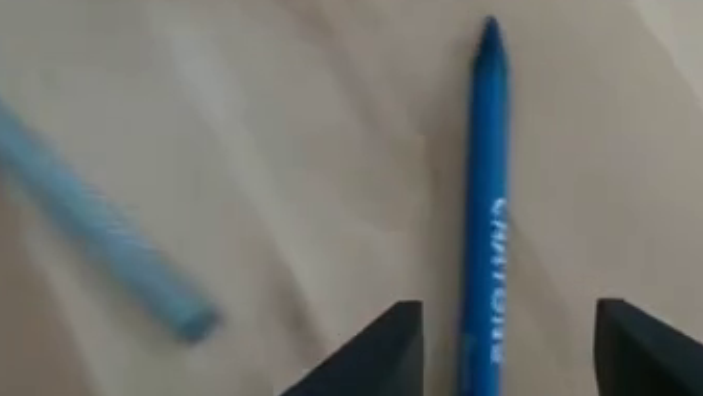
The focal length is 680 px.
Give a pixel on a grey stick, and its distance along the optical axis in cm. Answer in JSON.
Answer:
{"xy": [67, 221], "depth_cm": 14.8}

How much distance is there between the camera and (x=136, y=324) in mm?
141

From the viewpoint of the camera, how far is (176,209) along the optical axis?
145 mm

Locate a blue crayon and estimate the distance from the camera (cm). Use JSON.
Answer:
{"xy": [482, 240], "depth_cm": 13.0}

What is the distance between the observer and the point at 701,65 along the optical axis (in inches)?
5.28

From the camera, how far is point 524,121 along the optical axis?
13.8 centimetres

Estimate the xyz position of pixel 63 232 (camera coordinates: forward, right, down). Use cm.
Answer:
(14.8, -5.8, 0.7)

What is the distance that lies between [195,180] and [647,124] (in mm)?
95

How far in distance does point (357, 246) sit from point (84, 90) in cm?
6.9

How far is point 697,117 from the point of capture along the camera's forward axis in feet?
0.433

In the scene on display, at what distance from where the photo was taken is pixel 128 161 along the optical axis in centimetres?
14.9

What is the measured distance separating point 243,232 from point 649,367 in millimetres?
88

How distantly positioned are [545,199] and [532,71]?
1.09 inches

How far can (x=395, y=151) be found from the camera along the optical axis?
14.1 cm

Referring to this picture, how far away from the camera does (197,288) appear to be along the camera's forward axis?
14.1 cm

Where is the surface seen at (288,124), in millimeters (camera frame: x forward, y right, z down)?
(146, -13, -15)
